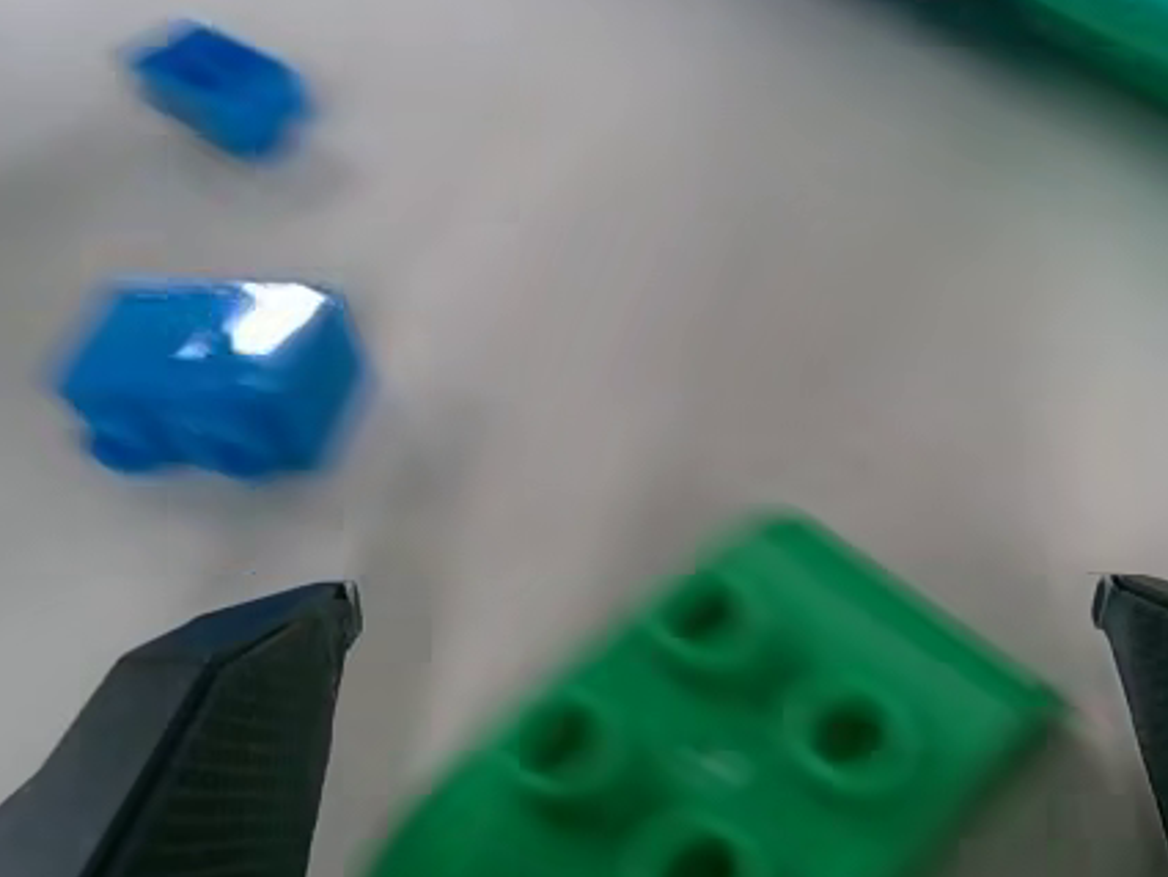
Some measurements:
- What's the actual width across the small blue studded brick seen at (196, 372)?
- 2.3 centimetres.
- Need depth of the small green block from the camera.
- 8.6 centimetres.
- The small blue studded brick seen at (196, 372) — how long is it?
- 3.5 centimetres.
- What's the depth of the small blue studded brick seen at (196, 372) in this frame?
- 12.8 centimetres.
